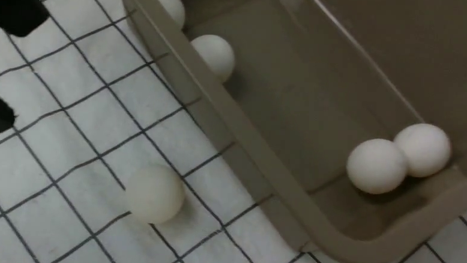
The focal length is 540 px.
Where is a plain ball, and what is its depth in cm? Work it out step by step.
Pixel: (376, 165)
Edge pixels: (356, 186), (397, 146)
Span in the image = √((397 − 356)² + (186 − 146)²) = 57 px
Actual span ≈ 3.9 cm
Distance from the camera = focal length × actual span / span in the image = 540 × 3.9 / 57 = 36.9 cm
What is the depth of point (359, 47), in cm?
46.8
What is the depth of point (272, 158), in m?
0.310
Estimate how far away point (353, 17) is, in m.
0.463
